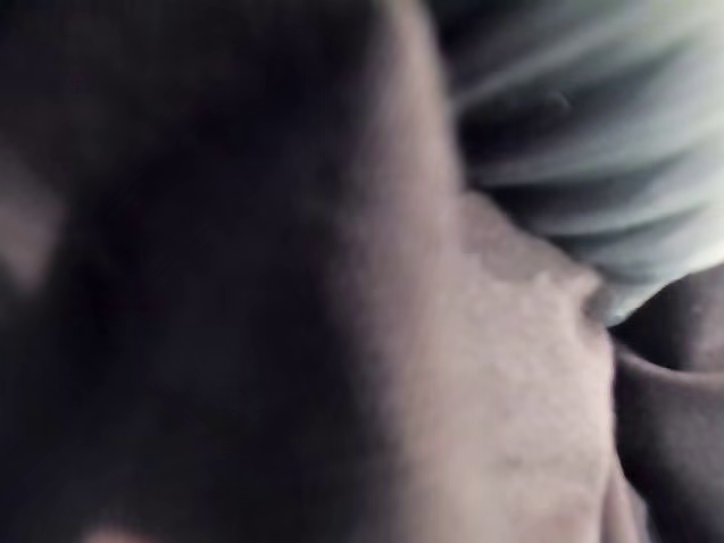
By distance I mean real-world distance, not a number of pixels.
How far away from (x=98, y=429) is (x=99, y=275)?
3.1 centimetres

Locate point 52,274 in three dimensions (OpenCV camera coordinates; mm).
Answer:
(-61, 1, 69)

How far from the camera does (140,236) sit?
0.240ft

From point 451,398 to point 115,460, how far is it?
0.066m

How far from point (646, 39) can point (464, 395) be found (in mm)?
78

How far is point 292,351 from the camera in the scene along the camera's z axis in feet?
0.222

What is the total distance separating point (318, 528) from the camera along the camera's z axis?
0.058 metres

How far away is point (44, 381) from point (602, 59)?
0.122 m

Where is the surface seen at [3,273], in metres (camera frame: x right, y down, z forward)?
(-0.068, 0.000, 0.066)

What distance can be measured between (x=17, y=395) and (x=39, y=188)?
0.038m

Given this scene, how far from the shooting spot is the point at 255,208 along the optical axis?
0.071m

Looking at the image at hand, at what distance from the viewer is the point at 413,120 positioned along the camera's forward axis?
2.66 inches

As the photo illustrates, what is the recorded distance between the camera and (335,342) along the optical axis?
6.6 cm

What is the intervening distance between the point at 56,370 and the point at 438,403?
7.5cm

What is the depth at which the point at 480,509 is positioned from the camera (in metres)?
0.074

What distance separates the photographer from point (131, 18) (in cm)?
6.3

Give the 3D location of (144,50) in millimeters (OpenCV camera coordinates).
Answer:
(-39, -40, 65)

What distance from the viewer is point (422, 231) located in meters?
0.070
